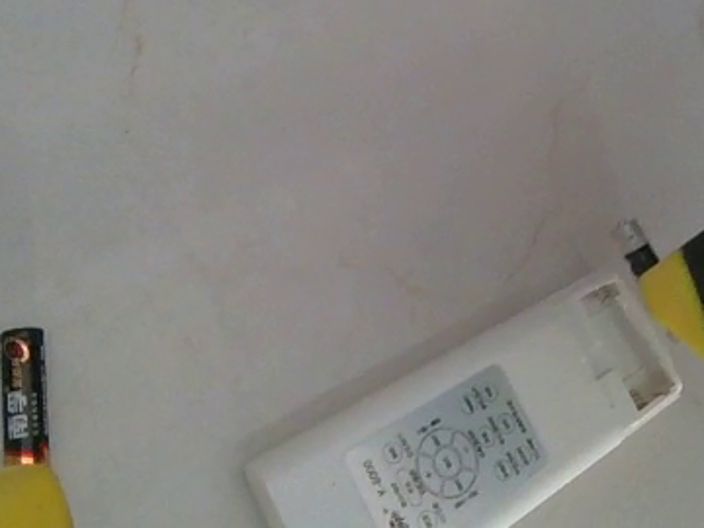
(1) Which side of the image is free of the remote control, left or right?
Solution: Left
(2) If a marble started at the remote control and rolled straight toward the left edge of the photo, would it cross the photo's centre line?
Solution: Yes
